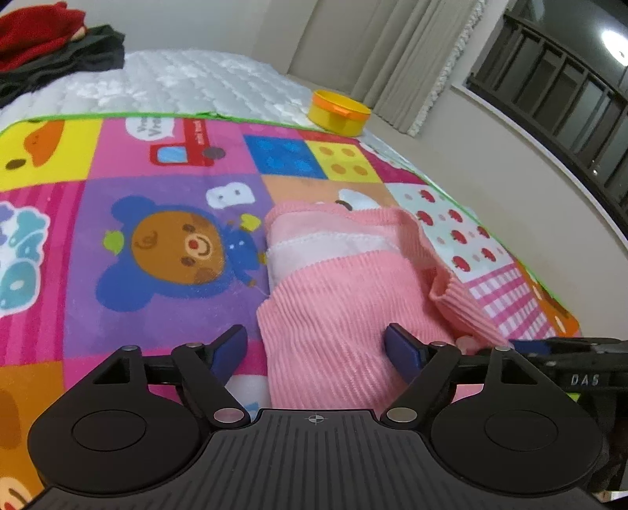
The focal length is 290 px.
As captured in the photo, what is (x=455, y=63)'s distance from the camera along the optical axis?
4.091 feet

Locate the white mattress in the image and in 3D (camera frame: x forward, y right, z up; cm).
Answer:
[188,82], at (53.1, -28.8, 40.5)

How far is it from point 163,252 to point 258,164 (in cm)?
18.6

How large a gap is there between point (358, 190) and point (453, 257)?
0.164m

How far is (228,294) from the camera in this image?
21.3cm

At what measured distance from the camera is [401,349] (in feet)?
0.399

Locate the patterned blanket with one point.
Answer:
[118,188]

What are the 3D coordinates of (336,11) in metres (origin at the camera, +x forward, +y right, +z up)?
(1.193, 0.114, 1.394)

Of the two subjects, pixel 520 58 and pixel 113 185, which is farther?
pixel 520 58

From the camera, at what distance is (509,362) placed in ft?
0.253

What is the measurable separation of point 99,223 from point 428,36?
1.796 m

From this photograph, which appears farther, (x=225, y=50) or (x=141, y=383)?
(x=225, y=50)

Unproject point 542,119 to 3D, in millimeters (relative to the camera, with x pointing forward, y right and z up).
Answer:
(1092, 1230, 770)

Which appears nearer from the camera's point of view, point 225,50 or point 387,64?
point 225,50

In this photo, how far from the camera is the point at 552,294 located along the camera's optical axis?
43.7 cm

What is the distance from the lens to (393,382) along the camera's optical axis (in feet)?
0.414

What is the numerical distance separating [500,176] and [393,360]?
5.066 ft

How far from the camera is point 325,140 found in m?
0.472

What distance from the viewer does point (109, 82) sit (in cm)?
43.7
